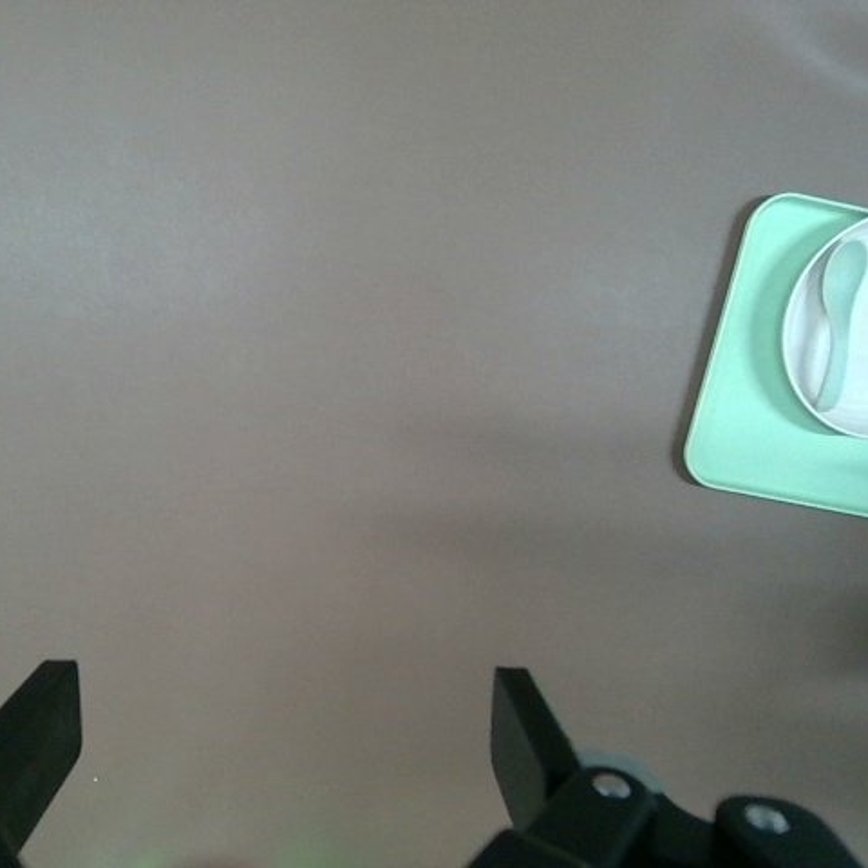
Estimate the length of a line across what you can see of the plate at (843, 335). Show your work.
True span ≈ 17.7 cm
Opposite edges: (843, 232), (843, 433)
Span in pixels = 433 - 232 = 201 px
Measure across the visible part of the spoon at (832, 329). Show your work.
True span ≈ 14.8 cm
Opposite edges: (817, 409), (851, 240)
Span in pixels = √((851 - 817)² + (409 - 240)²) = 172 px
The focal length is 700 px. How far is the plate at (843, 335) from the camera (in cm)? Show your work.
Depth = focal length × true span / span in pixels = 700 × 17.7 / 201 = 61.6 cm
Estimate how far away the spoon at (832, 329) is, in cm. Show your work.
Depth = focal length × true span / span in pixels = 700 × 14.8 / 172 = 60.2 cm
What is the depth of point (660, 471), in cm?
65.0
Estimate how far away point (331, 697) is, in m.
0.675
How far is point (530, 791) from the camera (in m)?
0.120
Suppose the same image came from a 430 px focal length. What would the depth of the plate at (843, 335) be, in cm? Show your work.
Depth = focal length × true span / span in pixels = 430 × 17.7 / 201 = 37.9 cm
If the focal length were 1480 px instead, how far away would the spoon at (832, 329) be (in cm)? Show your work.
Depth = focal length × true span / span in pixels = 1480 × 14.8 / 172 = 127.3 cm
